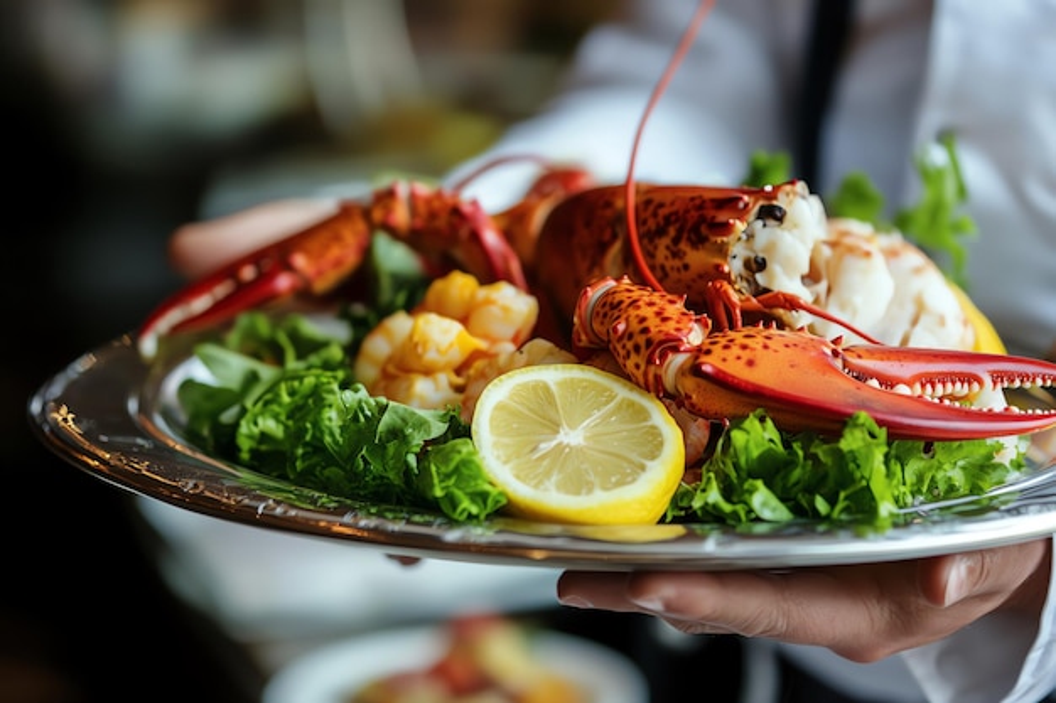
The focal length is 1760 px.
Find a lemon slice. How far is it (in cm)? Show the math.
Position in the image: (577, 445)
Opposite edges: (474, 413), (680, 477)
Size in pixels = sqrt((680 - 474)**2 + (477 - 413)**2) = 216 px
Actual size ~ 5.9 cm
Depth = focal length * actual size / size in pixels = 1760 * 5.9 / 216 = 48.1 cm
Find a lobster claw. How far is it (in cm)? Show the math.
Position in the image: (344, 253)
Opposite edges: (142, 327), (550, 189)
Size in pixels = sqrt((550 - 142)**2 + (327 - 189)**2) = 431 px
Actual size ~ 15.9 cm
Depth = focal length * actual size / size in pixels = 1760 * 15.9 / 431 = 64.9 cm
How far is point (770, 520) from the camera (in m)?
0.464
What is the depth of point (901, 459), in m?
0.480
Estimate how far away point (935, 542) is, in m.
0.442
